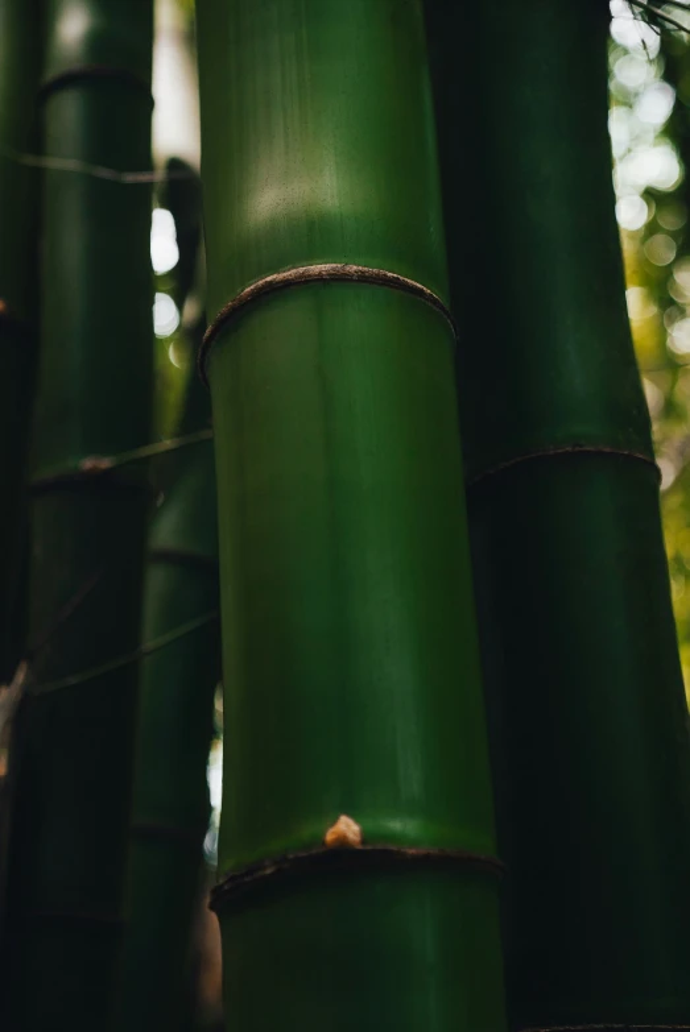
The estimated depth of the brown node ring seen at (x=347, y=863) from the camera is 72.7 cm.
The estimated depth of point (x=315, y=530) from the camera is 77.7 cm.
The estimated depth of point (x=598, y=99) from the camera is 105.5 cm.
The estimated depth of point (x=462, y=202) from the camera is 104.1 cm.
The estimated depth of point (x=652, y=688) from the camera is 90.6 cm.
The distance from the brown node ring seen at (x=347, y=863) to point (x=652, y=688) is 23.5 cm.
